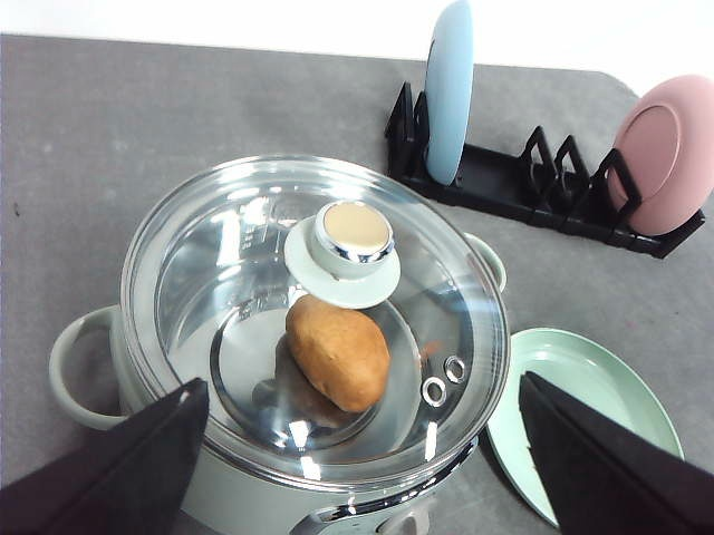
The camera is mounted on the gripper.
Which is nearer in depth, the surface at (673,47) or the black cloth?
Not in view.
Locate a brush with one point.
No brush visible.
